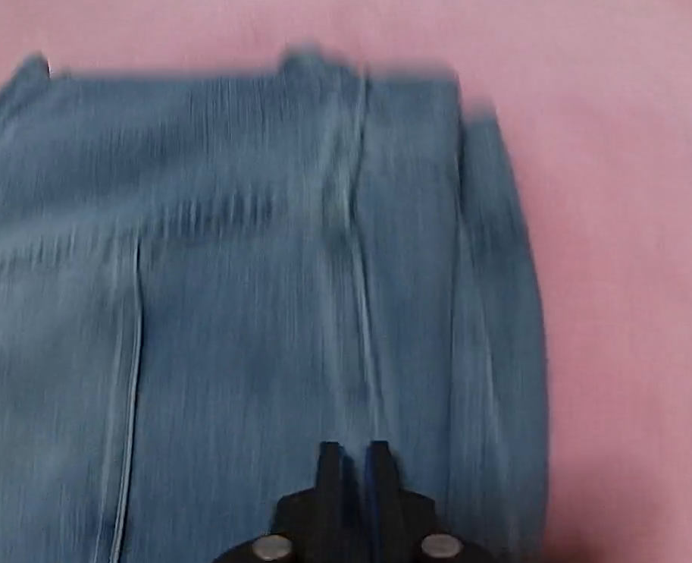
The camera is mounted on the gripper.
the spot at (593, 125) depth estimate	16.4 centimetres.
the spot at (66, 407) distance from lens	14.6 centimetres.
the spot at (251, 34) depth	24.0 centimetres.
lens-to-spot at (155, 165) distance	18.2 centimetres.
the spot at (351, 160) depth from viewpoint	16.4 centimetres.
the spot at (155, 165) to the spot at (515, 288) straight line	14.9 centimetres.
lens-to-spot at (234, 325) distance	14.9 centimetres.
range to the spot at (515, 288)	14.0 centimetres.
